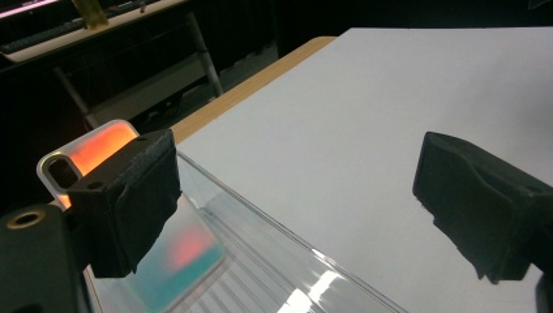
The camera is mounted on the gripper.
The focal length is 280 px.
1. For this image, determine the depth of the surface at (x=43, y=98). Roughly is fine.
129 cm
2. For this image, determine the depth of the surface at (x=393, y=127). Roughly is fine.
33 cm
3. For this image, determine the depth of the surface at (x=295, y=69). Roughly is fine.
52 cm
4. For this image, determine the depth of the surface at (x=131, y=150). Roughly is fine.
8 cm
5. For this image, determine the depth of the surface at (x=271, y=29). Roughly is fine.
269 cm
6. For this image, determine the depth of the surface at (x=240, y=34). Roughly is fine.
245 cm
